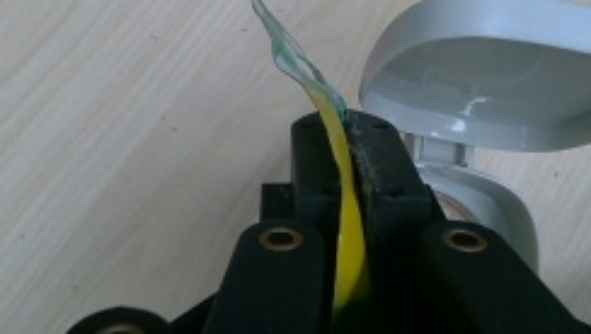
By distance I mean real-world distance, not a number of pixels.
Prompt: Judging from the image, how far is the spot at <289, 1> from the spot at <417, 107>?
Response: about 15 cm

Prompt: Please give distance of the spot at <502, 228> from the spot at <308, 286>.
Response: about 15 cm

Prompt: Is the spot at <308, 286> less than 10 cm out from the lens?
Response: yes

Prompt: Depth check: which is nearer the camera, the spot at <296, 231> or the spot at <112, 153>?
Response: the spot at <296, 231>

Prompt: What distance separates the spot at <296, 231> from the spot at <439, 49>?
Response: about 8 cm

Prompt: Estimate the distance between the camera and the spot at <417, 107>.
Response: about 17 cm

